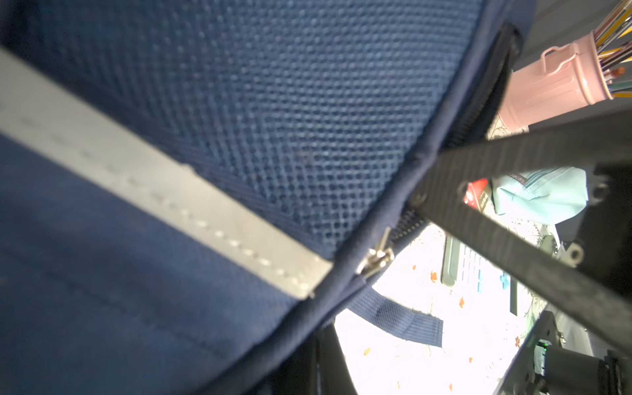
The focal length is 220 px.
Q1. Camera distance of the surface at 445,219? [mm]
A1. About 64 mm.

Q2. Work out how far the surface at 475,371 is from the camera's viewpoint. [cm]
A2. About 24.6 cm.

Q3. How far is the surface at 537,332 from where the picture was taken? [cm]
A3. About 33.4 cm.

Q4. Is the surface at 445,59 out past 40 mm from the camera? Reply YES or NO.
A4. YES.

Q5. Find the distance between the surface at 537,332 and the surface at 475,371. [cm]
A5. About 18.0 cm.

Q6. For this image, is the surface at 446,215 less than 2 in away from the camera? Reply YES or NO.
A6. NO.

